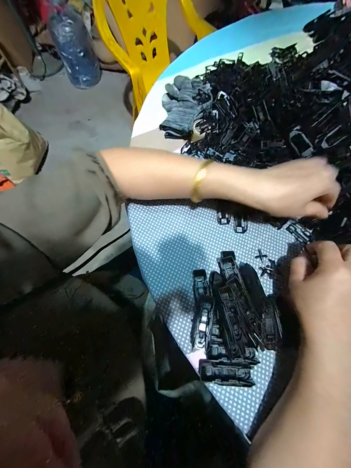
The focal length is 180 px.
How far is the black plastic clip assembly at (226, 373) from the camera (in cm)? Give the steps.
Edges: (198, 371), (252, 377)
Actual span: about 6.7 cm
Apparent span = sqrt((252 - 198)^2 + (377 - 371)^2) = 54 px
Distance = focal length * actual span / apparent span = 180 * 6.7 / 54 = 22.3 cm
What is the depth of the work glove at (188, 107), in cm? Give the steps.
Edges: (185, 76), (185, 140)
Actual span: about 12.9 cm
Apparent span = 140 - 76 = 64 px
Distance = focal length * actual span / apparent span = 180 * 12.9 / 64 = 36.3 cm
